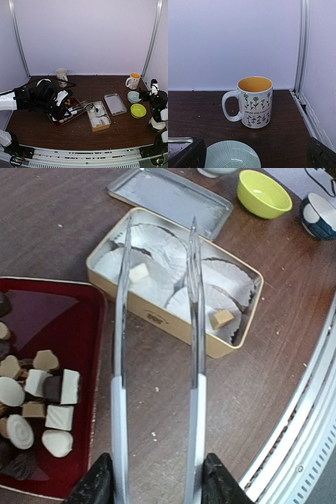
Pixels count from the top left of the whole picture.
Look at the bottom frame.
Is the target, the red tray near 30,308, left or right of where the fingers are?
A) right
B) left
B) left

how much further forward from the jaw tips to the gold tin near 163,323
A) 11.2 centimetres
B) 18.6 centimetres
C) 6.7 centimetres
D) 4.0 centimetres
B) 18.6 centimetres

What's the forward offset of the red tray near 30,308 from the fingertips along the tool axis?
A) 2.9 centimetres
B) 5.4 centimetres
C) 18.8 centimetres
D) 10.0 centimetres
C) 18.8 centimetres

